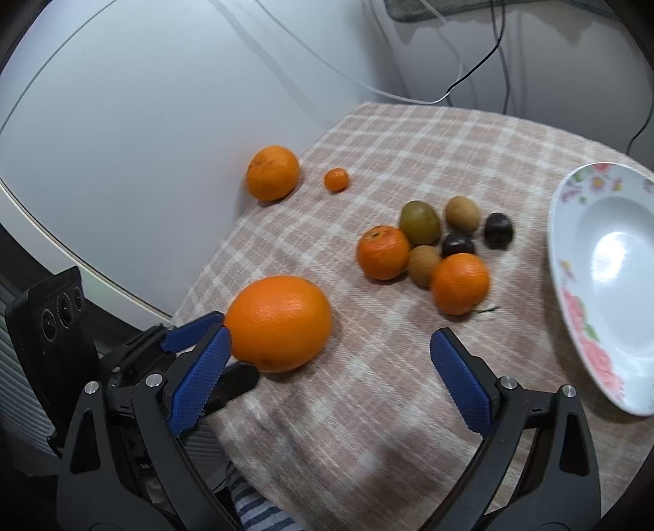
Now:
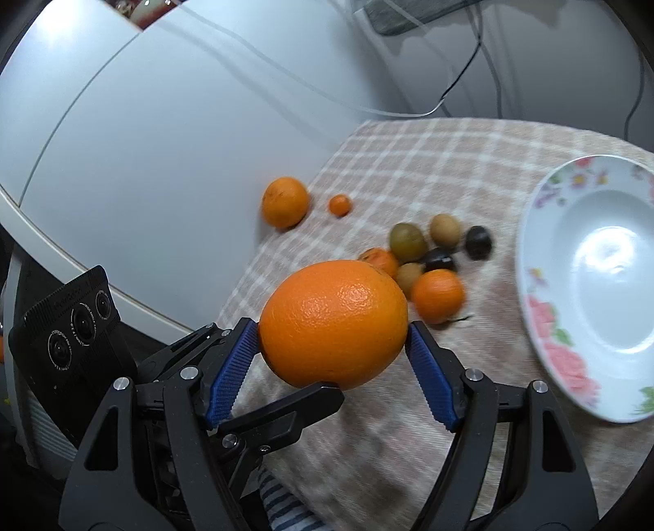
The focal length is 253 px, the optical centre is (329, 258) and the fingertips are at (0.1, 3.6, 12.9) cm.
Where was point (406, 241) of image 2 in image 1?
[422, 221]
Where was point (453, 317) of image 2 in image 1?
[476, 308]
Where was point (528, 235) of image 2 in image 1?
[557, 227]
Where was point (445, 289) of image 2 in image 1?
[475, 274]
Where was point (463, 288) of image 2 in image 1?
[488, 276]
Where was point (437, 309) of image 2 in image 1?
[464, 297]
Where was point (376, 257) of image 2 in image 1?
[387, 234]
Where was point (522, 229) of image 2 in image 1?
[551, 220]
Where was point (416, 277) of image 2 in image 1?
[436, 260]
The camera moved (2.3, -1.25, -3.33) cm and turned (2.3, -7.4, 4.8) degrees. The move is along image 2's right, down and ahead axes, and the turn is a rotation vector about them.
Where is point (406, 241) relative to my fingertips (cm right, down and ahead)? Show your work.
In image 1: (422, 221)
Lens distortion: small
Corrected for the turn = (422, 221) rotated by (-2.3, 7.4, -4.8) degrees = (457, 220)
Shift in x = 457 − 406 = 51 px
Pixels from centre = 457 − 329 = 128 px
Depth = (focal length × move right − pixels from centre × move ahead) ÷ shift = (253 × 2.3 − 128 × (-3.33)) ÷ 51 = (581.9 − (-426.24)) ÷ 51 = 1008.14 ÷ 51 = 19.8 cm
Right of the camera ≈ 6.3 cm
Down from the camera ≈ -1.3 cm
From the fingertips = (right, down, depth) − fingertips = (6.3, -1.3, 19.8) − (0.1, 3.6, 12.9) = (6.2, -4.9, 6.9) cm
If I closed now, would that point be between the fingertips? no
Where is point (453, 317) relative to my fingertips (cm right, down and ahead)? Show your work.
In image 1: (476, 308)
Lens distortion: too large to triangulate
Depth ≈ 14.8 cm
Right of the camera ≈ 8.2 cm
Down from the camera ≈ 3.9 cm
From the fingertips = (right, down, depth) − fingertips = (8.2, 3.9, 14.8) − (0.1, 3.6, 12.9) = (8.1, 0.3, 1.9) cm
If I closed now, would that point be between the fingertips? no
